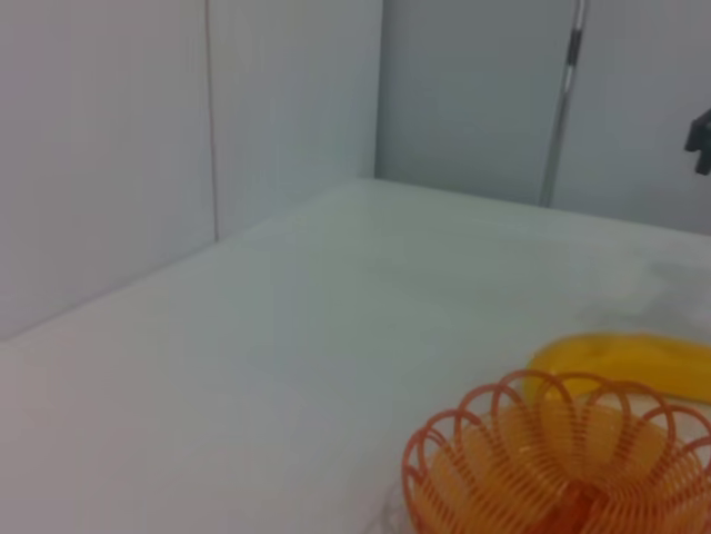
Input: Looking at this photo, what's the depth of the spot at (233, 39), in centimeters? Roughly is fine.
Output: I'd estimate 63 cm.
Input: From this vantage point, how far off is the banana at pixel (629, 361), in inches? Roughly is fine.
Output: It's 18 in away.
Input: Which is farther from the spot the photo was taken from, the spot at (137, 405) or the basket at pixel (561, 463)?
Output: The spot at (137, 405) sits farther back.
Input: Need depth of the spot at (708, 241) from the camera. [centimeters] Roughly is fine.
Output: 76 cm, roughly.
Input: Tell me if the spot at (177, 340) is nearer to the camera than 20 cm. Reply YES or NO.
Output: NO
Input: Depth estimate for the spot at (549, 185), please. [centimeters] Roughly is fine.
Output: Somewhere near 89 cm.
